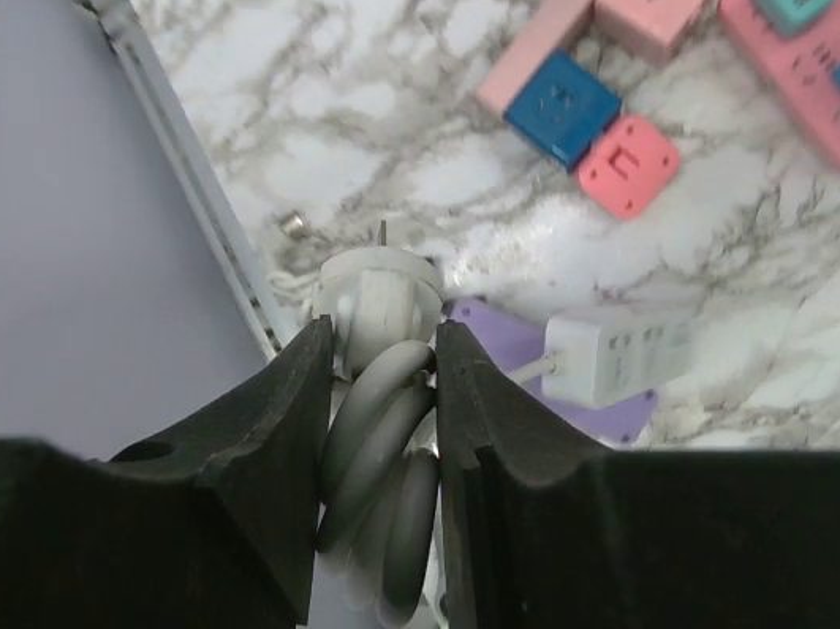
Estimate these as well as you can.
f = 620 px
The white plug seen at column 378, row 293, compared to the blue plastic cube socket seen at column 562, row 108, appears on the left side in the image.
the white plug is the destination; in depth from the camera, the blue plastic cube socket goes closer
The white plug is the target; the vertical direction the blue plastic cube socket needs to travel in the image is down.
